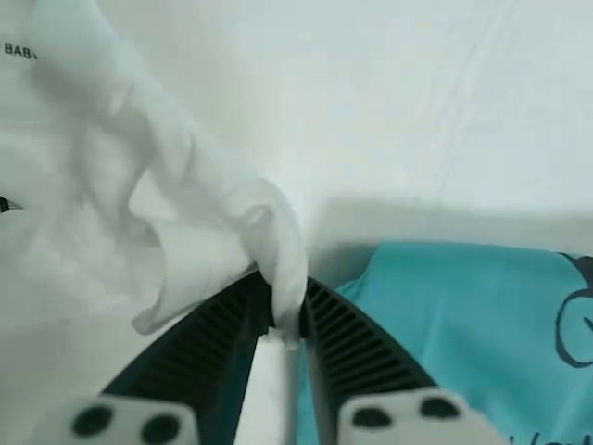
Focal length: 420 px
<question>Tell me the distance from the viewpoint to the white shirt @ <140, 213>.
a. 5.1 centimeters
b. 7.2 centimeters
c. 10.1 centimeters
d. 14.2 centimeters</question>
<answer>d</answer>
<question>Give the depth of the folded teal shirt @ <445, 316> relative to the camera.
a. 8.1 centimeters
b. 14.3 centimeters</question>
<answer>b</answer>
<question>Tell me if the point at <415, 93> is beyond 30 centimeters from the camera.
a. No
b. Yes</question>
<answer>a</answer>
<question>Tell me the distance from the camera to the point at <435, 184>.
a. 7.6 centimeters
b. 16.1 centimeters</question>
<answer>b</answer>
<question>the point at <83, 282> further from lens than the point at <328, 311>
a. Yes
b. No</question>
<answer>a</answer>
